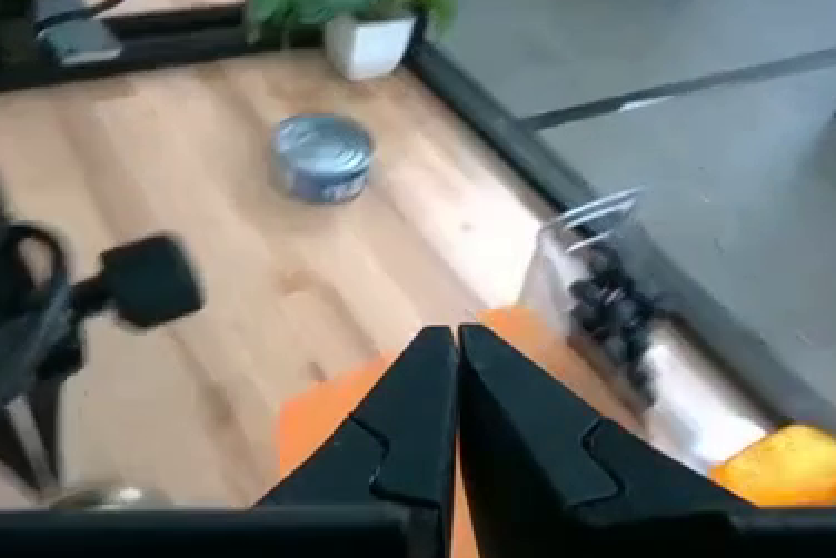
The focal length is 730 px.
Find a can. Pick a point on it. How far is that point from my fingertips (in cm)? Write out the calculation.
Where the fingertips would meet: at (471, 362), depth ≈ 10.9 cm
Can: at (323, 147), depth ≈ 60.2 cm
Ahead = object depth - fingertip depth = 60.2 - 10.9 = 49.3 cm
Right of the fingertips ≈ -7.5 cm
Down from the fingertips ≈ -9.4 cm
Distance = √(ahead² + right² + down²) = √(49.3² + (-7.5)² + (-9.4)²) = 50.7 cm
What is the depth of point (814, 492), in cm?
43.4
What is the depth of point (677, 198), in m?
2.244
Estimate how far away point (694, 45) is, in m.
3.056
